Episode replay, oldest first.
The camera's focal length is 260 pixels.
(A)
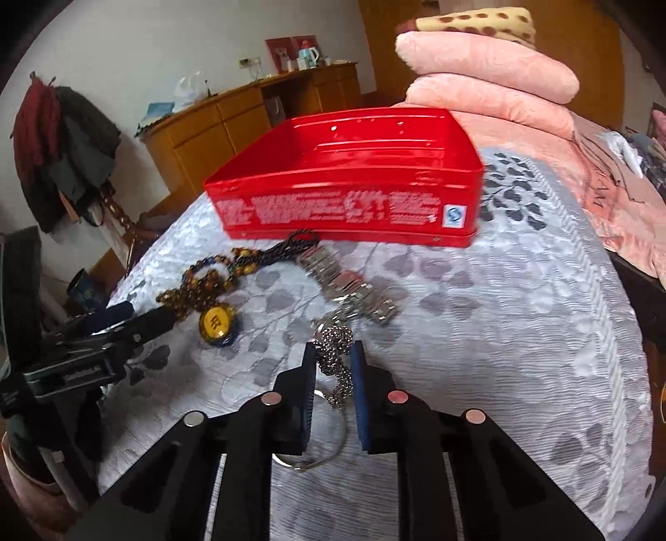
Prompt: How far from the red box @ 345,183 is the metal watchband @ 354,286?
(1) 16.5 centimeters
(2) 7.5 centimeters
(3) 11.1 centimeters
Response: 2

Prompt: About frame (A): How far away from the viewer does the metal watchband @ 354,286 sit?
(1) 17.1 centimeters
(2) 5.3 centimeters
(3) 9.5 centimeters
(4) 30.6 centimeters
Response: 1

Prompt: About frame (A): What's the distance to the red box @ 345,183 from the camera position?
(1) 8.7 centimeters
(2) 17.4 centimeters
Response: 2

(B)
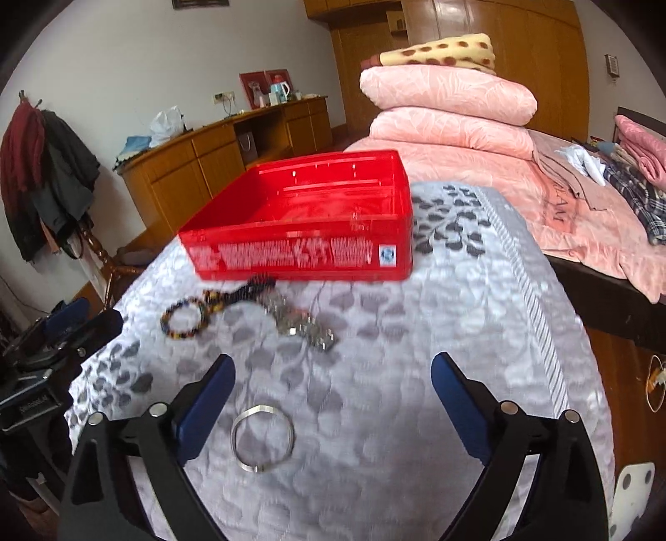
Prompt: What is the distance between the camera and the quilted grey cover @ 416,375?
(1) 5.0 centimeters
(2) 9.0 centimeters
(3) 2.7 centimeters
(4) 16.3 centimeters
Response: 4

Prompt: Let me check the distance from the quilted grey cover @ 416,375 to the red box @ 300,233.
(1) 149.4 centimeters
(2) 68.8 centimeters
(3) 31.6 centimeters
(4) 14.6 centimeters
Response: 4

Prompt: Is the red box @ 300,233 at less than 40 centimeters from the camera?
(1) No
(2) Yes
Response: 2

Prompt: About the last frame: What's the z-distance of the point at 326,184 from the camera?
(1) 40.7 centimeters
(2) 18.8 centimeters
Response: 1

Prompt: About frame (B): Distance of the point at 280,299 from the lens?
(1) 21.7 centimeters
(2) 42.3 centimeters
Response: 1

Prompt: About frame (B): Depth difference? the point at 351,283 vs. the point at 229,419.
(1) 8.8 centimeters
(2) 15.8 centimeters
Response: 1

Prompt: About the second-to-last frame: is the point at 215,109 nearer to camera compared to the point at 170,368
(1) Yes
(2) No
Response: 2

